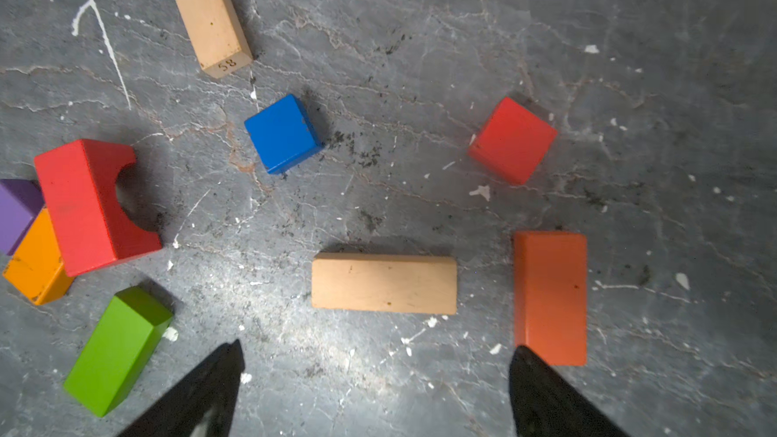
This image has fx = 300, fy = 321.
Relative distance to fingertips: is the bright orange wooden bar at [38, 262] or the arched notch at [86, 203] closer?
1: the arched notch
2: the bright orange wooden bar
1
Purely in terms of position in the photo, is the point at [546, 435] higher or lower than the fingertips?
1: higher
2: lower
2
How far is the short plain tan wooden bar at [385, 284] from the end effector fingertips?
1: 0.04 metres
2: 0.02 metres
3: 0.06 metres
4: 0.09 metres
3
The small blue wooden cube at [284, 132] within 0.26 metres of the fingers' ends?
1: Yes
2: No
1
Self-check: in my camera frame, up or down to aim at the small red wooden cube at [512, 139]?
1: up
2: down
1
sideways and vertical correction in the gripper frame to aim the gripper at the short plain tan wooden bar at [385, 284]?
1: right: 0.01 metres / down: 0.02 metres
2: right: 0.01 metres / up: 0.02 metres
1
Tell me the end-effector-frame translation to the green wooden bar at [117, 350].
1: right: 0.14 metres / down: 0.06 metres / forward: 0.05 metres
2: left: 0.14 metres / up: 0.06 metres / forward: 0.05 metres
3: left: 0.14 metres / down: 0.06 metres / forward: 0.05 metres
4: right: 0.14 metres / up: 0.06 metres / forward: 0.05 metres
3
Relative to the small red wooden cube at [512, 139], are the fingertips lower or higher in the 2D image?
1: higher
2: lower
2
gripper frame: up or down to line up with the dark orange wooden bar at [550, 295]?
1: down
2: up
1
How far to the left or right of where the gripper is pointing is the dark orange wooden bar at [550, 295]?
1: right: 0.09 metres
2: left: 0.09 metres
1
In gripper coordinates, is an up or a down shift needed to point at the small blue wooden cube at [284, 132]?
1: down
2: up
2
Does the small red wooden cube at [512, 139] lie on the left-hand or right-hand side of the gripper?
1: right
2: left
1
